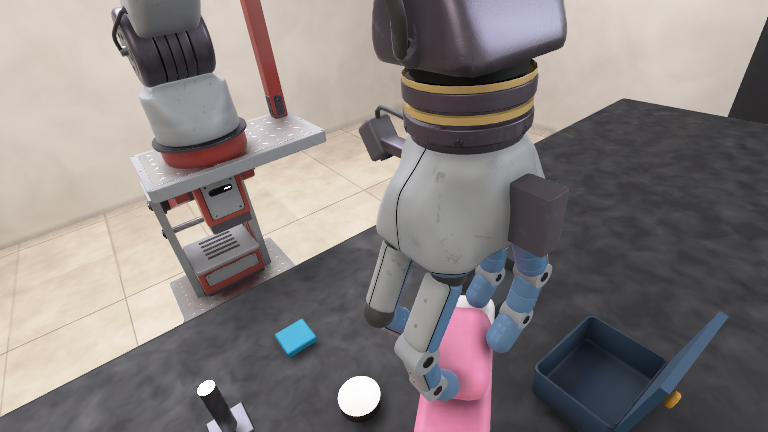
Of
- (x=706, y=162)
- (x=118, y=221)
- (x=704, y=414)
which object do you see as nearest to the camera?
(x=704, y=414)

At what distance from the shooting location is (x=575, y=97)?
8.579ft

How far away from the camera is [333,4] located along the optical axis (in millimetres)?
2869

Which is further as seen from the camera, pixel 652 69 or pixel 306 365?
pixel 652 69

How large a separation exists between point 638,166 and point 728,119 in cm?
42.6

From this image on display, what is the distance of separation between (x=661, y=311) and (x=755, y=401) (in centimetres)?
14.7

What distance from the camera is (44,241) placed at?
90.71 inches

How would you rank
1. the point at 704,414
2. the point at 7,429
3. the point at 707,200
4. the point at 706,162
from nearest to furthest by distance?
the point at 704,414 → the point at 7,429 → the point at 707,200 → the point at 706,162

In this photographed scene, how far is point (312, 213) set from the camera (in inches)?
89.27

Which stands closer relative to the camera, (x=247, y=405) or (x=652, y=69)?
(x=247, y=405)

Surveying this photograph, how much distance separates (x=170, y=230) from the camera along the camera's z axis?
120.3 centimetres

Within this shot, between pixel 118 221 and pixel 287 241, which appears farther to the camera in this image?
pixel 118 221

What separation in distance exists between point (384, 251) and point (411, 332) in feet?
0.15

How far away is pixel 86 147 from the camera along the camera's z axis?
2322mm

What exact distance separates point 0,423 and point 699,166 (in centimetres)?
138.8

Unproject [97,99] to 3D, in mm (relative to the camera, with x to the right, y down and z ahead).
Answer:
(-1654, -673, 2263)

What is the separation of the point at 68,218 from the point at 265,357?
2.54 m

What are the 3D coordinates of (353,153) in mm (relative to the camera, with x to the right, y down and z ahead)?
(-226, -462, 2898)

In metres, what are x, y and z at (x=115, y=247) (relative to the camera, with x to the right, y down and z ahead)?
(-1.492, 0.175, 2.177)

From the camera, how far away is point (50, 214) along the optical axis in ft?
7.70

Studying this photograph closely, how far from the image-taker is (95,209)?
247.8 centimetres

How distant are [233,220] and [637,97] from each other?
2424 millimetres

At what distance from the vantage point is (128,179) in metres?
2.52
